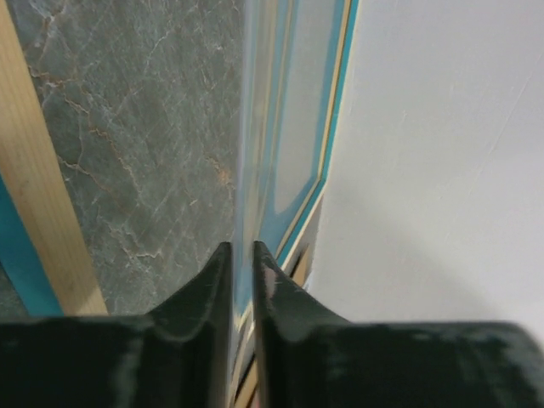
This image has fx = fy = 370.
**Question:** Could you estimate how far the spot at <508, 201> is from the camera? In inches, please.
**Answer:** ~24.1 in

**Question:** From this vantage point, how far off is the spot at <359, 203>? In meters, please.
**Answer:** ~0.721 m

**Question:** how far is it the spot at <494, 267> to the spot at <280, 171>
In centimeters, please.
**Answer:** ~54.2 cm

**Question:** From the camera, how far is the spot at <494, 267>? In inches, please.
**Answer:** ~27.6 in

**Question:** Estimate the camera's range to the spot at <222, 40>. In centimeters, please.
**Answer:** ~19.0 cm

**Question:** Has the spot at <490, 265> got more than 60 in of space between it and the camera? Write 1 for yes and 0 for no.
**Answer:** 0

